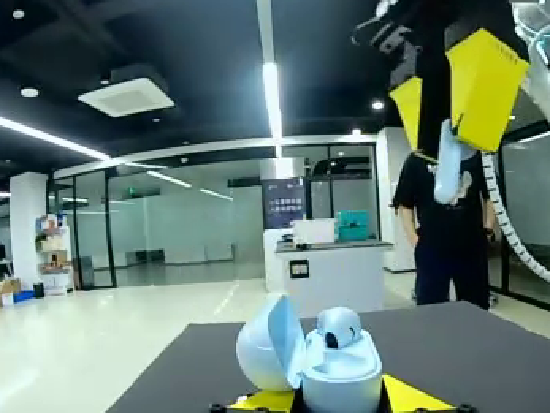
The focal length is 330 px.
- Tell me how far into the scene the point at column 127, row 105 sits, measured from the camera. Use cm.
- 352.6cm, roughly.
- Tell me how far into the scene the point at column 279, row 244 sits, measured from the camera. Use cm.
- 318.8cm, roughly.
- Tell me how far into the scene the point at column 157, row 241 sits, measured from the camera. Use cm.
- 523.6cm, roughly.
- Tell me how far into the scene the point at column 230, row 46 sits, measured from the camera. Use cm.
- 313.0cm, roughly.
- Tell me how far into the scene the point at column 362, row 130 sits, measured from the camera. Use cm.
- 526.6cm, roughly.
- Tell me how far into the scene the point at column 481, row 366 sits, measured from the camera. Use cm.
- 35.8cm, roughly.
